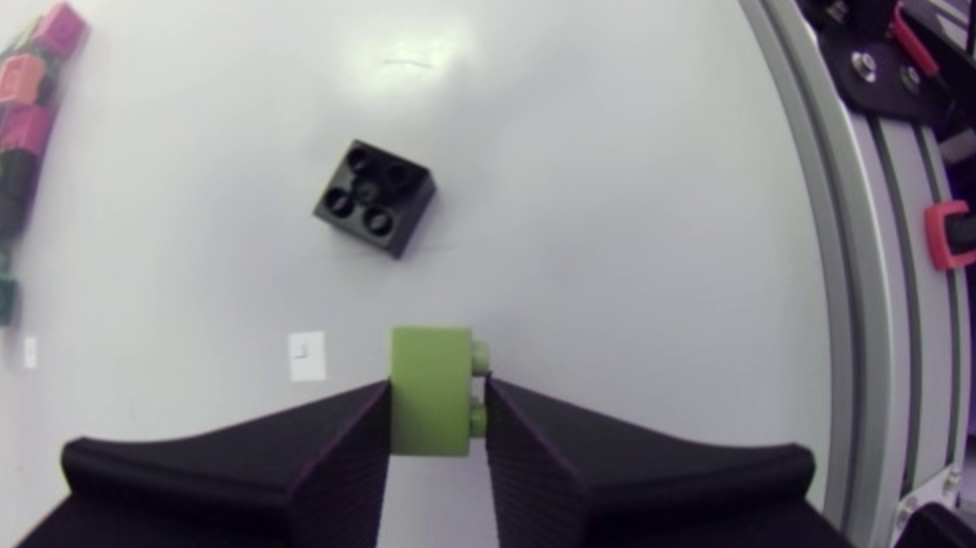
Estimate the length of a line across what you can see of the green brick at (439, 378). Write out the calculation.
Physical size ≈ 3.2 cm
Edge pixels: (439, 327), (439, 457)
Size in the image = 457 - 327 = 130 px
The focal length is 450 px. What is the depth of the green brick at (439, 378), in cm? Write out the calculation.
Distance = focal length × physical size / size in the image = 450 × 3.2 / 130 = 11.1 cm
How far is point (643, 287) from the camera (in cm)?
15.4
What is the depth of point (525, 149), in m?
0.168
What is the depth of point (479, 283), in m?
0.162
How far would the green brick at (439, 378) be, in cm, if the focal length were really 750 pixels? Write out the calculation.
Distance = focal length × physical size / size in the image = 750 × 3.2 / 130 = 18.5 cm
